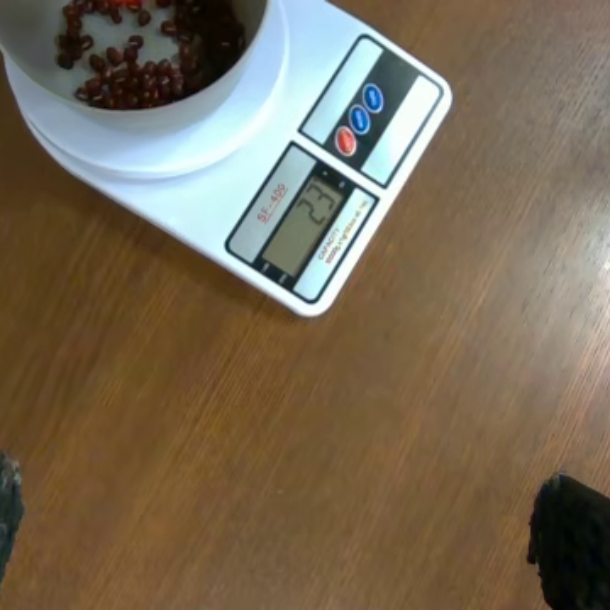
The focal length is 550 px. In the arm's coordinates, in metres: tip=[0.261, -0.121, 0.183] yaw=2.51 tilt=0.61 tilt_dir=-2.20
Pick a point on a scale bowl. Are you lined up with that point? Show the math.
Scale bowl: at (19, 24)
Spot straight below the gripper: (284, 428)
Error right in the picture ≈ -0.118 m
Error up in the picture ≈ 0.179 m
Picture right, in the arm's axes = (cos(yaw), sin(yaw)) = (cos(2.51), sin(2.51)) = (-0.807, 0.590)
Picture up, in the arm's axes = (-sin(yaw), cos(yaw)) = (-0.590, -0.807)
Move = error right * picture right + error up * picture up = -0.118 * (-0.807, 0.590) + 0.179 * (-0.590, -0.807) = (-0.010, -0.214) m
Target = tip + move = (0.261, -0.121) + (-0.010, -0.214) = (0.251, -0.335) m
Length of the move = sqrt((-0.010)^2 + (-0.214)^2) = 0.214 m
Lined up (within 0.02 m)? 0.214 >= 0.02, so no
